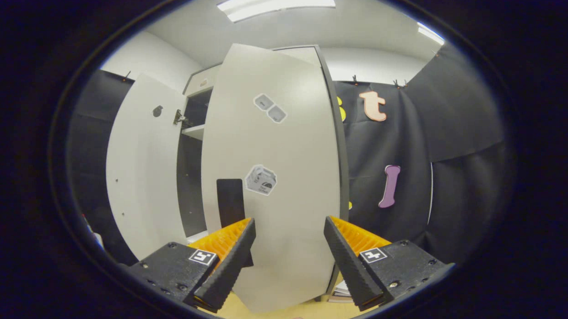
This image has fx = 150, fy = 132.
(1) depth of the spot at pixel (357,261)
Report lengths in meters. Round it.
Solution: 0.06 meters
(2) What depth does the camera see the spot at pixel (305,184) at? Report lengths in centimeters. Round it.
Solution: 28 centimeters
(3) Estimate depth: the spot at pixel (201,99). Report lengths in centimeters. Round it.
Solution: 45 centimeters
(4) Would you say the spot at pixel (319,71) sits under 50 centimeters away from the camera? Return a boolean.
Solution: true
